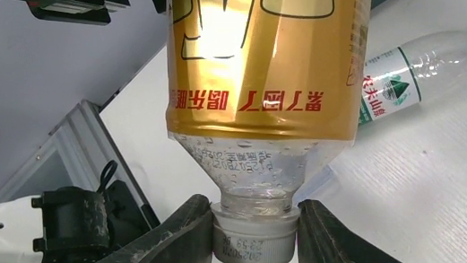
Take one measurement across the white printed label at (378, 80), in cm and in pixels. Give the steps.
Real span ≈ 6.0 cm
Edges: (370, 59), (391, 112)
Span in the image = √((391 - 370)² + (112 - 59)²) = 57 px
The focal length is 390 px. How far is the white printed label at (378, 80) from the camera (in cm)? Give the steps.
Distance = focal length × real span / span in the image = 390 × 6.0 / 57 = 41.1 cm
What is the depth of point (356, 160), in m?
0.44
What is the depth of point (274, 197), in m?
0.12
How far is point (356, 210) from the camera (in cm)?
42.1
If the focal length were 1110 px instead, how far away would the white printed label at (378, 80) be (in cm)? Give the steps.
Distance = focal length × real span / span in the image = 1110 × 6.0 / 57 = 116.8 cm
